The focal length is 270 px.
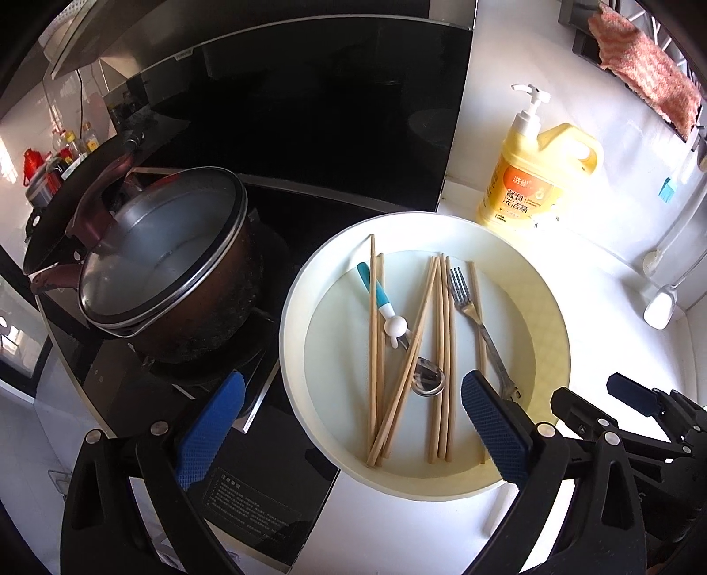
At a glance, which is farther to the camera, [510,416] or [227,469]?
[227,469]

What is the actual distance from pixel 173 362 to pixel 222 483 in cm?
13.8

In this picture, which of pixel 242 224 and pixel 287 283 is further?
pixel 287 283

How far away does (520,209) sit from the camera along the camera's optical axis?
301 mm

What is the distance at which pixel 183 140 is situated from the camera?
427 mm

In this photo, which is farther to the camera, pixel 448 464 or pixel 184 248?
pixel 184 248

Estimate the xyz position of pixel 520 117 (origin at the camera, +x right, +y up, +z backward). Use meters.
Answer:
(0.193, 0.206, -0.218)

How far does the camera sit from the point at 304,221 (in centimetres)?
39.4

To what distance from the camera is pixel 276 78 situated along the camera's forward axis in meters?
0.28

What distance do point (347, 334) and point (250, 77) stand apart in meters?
0.39

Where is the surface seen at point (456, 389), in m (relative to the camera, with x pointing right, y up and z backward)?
(0.102, -0.092, -0.244)

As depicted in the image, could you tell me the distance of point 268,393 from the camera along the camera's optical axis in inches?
10.23

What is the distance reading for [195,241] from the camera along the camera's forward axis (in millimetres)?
279

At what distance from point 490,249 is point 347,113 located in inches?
9.87

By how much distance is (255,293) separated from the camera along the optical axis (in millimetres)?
244

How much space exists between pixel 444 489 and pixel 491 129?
43.9 centimetres

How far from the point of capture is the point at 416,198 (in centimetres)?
37.6
